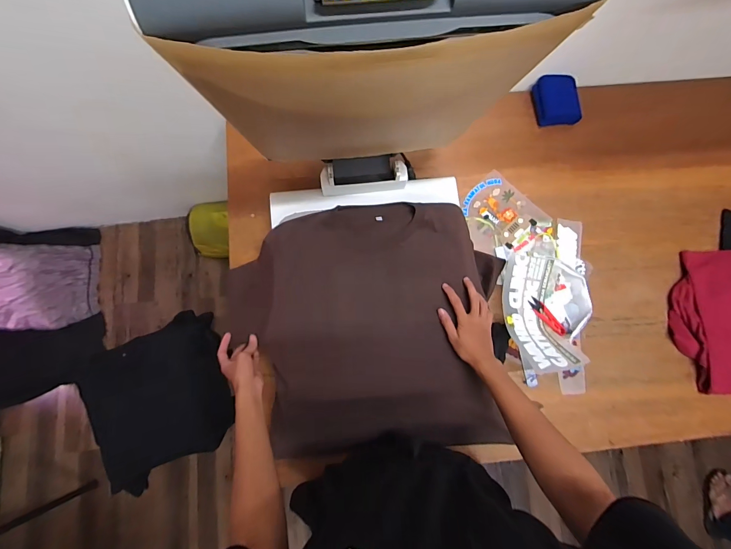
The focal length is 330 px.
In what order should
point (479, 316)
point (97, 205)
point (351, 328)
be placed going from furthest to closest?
1. point (97, 205)
2. point (351, 328)
3. point (479, 316)

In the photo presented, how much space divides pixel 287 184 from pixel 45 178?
4.298 ft

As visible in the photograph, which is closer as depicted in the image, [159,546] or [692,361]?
[692,361]

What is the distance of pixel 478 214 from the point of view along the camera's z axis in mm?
825

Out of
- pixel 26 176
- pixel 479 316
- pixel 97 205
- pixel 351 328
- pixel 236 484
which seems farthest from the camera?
pixel 97 205

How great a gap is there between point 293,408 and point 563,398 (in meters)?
0.61

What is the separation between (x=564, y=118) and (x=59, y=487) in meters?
2.25

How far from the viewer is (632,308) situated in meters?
0.81

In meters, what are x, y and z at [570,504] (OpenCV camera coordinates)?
(0.273, 0.306, 0.445)

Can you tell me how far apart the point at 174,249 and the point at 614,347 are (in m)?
1.69

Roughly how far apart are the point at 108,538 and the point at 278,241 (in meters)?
1.62

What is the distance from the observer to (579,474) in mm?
451

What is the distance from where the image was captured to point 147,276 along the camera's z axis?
5.028 feet

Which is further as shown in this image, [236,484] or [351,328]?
[351,328]

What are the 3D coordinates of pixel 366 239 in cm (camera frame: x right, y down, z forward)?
(0.1, -7.6, 71.3)

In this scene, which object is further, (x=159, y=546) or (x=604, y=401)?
(x=159, y=546)

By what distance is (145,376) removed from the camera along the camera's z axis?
982 mm

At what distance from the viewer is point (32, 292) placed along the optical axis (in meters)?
1.46

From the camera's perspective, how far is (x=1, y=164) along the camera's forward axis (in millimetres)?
1316

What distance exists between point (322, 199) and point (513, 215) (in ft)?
1.53

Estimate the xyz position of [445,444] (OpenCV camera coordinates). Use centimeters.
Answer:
(16.9, 36.2, 70.8)

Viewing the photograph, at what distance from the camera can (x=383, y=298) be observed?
28.87 inches

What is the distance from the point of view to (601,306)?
0.80 meters
